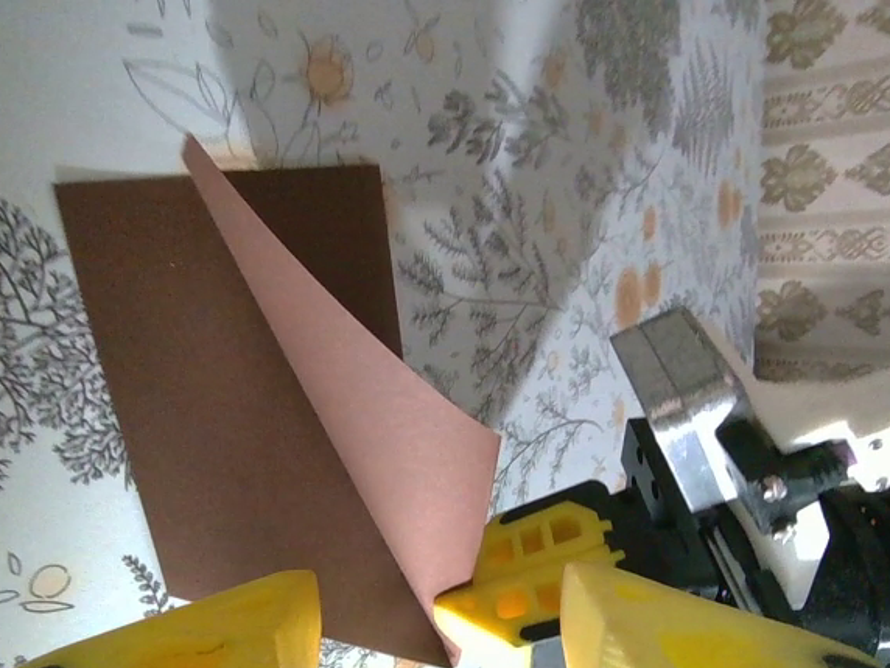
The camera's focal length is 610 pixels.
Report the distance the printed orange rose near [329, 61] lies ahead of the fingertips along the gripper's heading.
The printed orange rose near [329, 61] is 12.4 centimetres ahead.
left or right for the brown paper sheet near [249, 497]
I'd say left.
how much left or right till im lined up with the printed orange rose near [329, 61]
I'd say 3.1 centimetres to the left.
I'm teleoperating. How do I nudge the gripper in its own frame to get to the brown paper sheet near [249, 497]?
Measured from the fingertips in the tool frame, the brown paper sheet near [249, 497] lies 5.0 centimetres to the left, 2.9 centimetres down and 6.2 centimetres forward.
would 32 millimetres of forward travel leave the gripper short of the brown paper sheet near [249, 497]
yep
